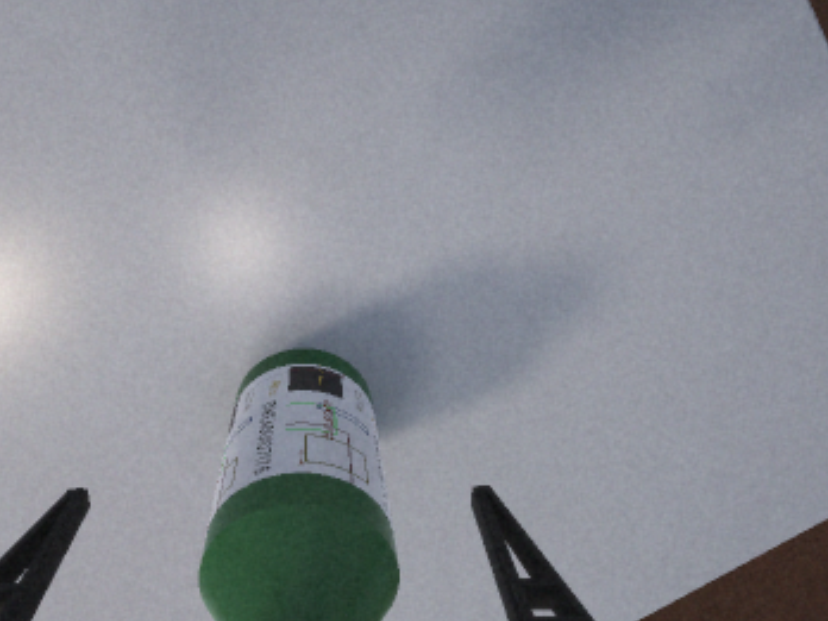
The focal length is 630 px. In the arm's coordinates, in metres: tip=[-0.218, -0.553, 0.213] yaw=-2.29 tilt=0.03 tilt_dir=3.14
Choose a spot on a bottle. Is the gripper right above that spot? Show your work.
Bottle: pixel (300, 548)
Spot straight below the gripper: (296, 278)
Gap right in the picture: about 0.004 m
Gap up in the picture: about -0.041 m
Picture right, in the arm's axes = (cos(yaw), sin(yaw)) = (cos(-2.29), sin(-2.29)) = (-0.659, -0.752)
Picture up, in the arm's axes = (-sin(yaw), cos(yaw)) = (0.752, -0.659)
Move = gap right * picture right + gap up * picture up = 0.004 * (-0.659, -0.752) + (-0.041) * (0.752, -0.659) = (-0.033, 0.024) m
New position = tip + move = (-0.218, -0.553) + (-0.033, 0.024) = (-0.251, -0.529) m
Distance to move = sqrt((-0.033)^2 + 0.024^2) = 0.041 m
Lined up (within 0.02 m)? 0.041 >= 0.02, so no
